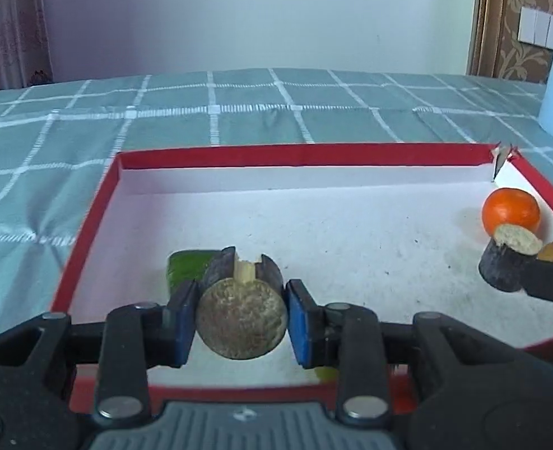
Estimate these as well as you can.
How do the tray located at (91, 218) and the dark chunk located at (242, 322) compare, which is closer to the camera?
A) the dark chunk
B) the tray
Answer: A)
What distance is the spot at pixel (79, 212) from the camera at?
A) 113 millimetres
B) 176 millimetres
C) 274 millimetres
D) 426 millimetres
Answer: C)
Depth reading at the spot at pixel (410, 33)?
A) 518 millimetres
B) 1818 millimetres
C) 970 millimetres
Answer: C)
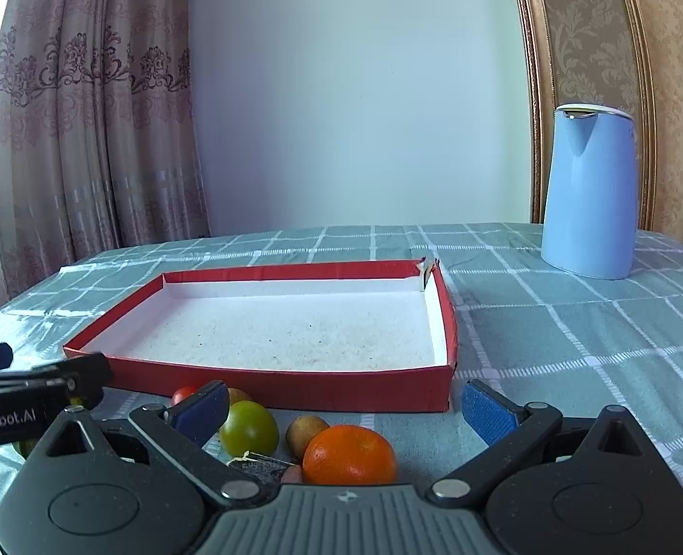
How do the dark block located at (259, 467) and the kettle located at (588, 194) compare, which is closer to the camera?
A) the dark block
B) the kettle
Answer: A)
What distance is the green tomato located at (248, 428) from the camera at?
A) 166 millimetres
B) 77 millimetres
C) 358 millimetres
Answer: A)
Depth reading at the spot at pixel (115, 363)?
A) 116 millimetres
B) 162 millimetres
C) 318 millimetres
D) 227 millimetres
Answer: D)
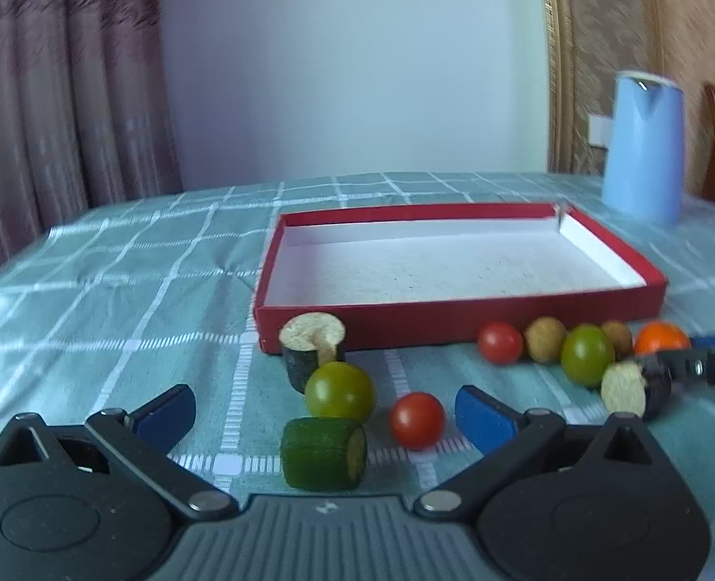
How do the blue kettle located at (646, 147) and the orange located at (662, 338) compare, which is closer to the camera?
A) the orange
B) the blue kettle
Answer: A)
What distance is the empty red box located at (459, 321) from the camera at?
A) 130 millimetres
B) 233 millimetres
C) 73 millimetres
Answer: B)
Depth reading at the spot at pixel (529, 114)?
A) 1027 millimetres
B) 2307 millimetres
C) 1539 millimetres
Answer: A)
